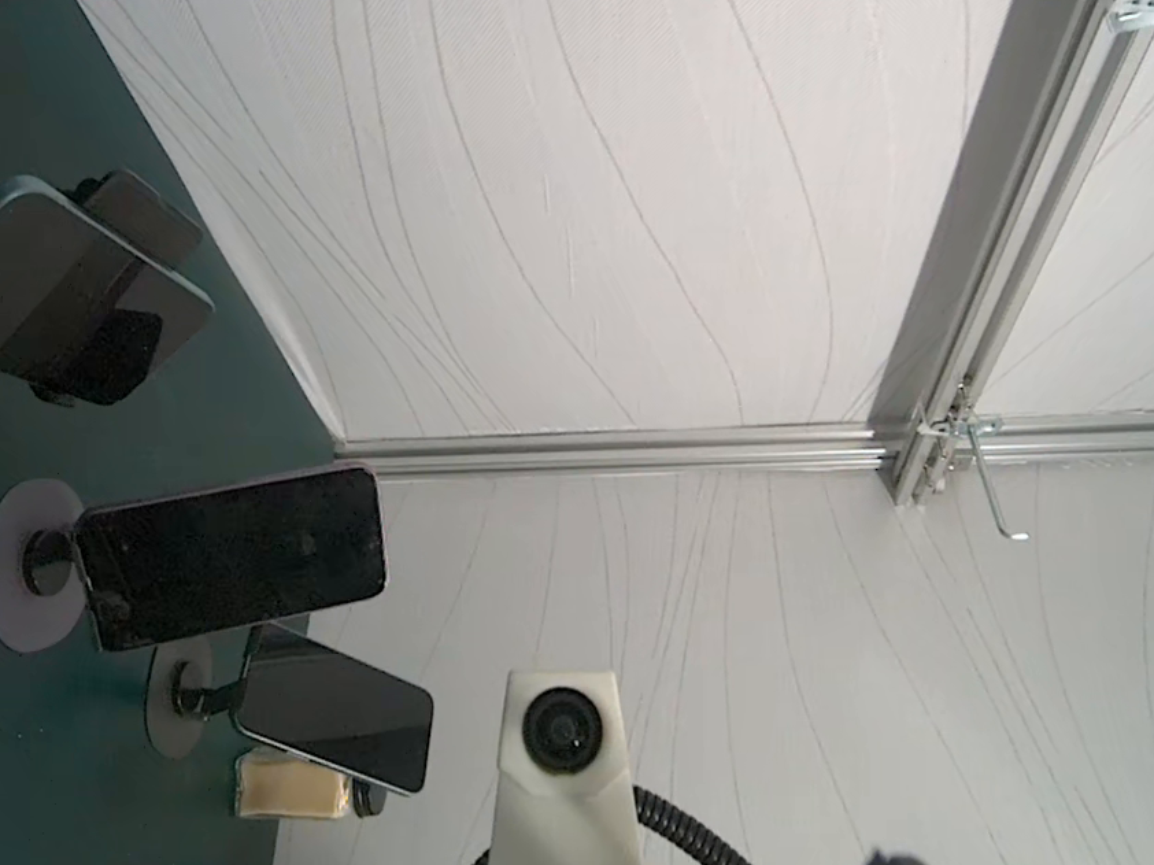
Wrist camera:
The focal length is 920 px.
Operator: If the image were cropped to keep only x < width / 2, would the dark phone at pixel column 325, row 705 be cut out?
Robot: no
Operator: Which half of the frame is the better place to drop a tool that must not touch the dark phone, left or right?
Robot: right
